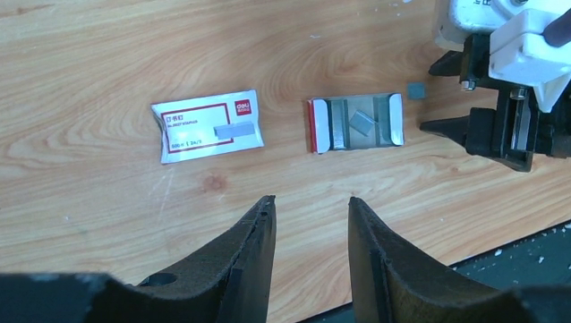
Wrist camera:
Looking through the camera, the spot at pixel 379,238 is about 9.8 centimetres away.
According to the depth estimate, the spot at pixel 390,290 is 6.8 centimetres from the camera.
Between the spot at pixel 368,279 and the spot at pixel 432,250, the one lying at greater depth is the spot at pixel 432,250.
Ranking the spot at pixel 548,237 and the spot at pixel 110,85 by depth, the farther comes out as the spot at pixel 548,237.
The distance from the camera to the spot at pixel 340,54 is 28.0 centimetres.
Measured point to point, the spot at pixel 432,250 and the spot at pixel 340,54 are 17.0 centimetres apart.
